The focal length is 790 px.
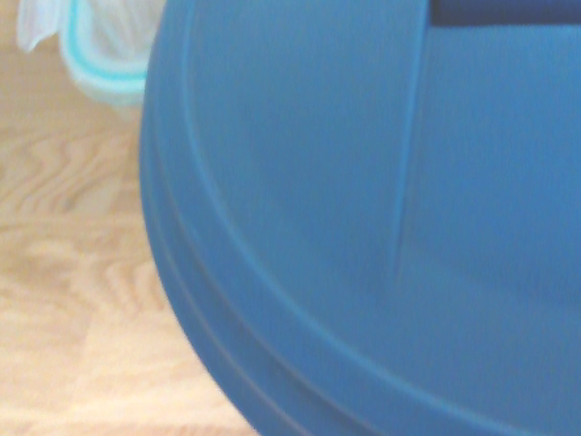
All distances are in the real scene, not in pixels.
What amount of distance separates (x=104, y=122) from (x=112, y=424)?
0.525 feet

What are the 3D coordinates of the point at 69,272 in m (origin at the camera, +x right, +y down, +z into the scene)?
(-0.104, 0.026, 0.378)

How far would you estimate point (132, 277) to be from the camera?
14.64 inches

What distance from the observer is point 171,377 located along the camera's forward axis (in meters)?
0.345

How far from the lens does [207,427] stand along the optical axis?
333 mm

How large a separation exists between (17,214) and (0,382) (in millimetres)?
86

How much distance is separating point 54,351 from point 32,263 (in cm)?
4.8

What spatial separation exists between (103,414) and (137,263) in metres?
0.071

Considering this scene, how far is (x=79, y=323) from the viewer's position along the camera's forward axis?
364 millimetres

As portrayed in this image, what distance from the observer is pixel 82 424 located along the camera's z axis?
0.341m

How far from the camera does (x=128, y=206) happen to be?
39.1 cm

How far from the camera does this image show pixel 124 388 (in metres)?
0.346

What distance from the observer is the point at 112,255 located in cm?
37.9

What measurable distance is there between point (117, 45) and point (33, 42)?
4.6 centimetres

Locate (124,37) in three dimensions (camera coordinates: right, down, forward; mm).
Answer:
(-76, -82, 367)

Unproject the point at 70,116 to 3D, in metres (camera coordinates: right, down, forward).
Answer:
(-0.116, -0.054, 0.424)

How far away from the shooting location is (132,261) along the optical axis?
376mm

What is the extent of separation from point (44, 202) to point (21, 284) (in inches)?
1.74
